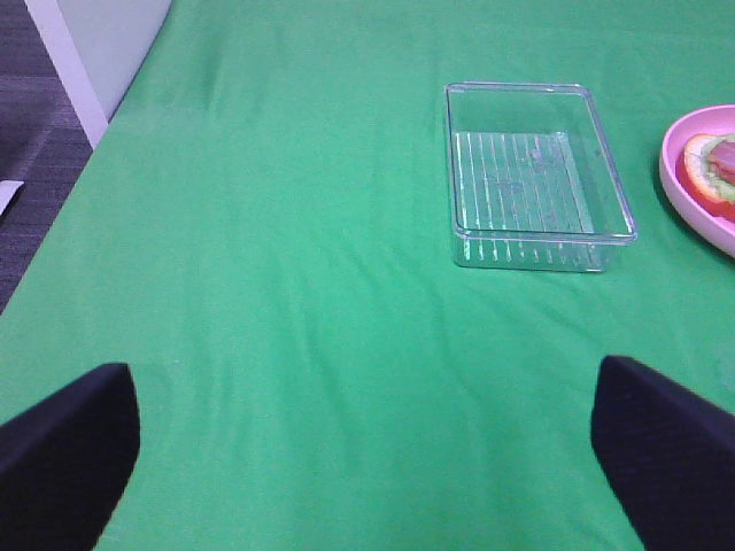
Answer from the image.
Input: Which lies at a shorter distance from the camera: pixel (145, 346) or pixel (528, 226)?
Output: Pixel (145, 346)
Input: between pixel (448, 133) and pixel (310, 449) which is further from camera
Output: Pixel (448, 133)
Input: Pixel (445, 333) — depth?
Output: Approx. 42 cm
